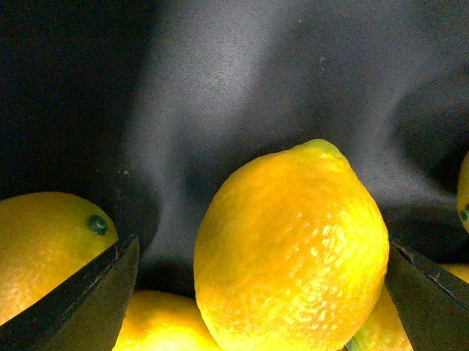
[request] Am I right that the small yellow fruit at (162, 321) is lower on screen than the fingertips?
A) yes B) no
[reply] A) yes
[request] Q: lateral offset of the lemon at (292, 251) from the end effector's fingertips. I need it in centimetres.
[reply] 0.8 centimeters to the right
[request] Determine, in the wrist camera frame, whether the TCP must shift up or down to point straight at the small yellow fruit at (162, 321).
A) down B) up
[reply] A) down
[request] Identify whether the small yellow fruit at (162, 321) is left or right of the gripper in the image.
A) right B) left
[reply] B) left
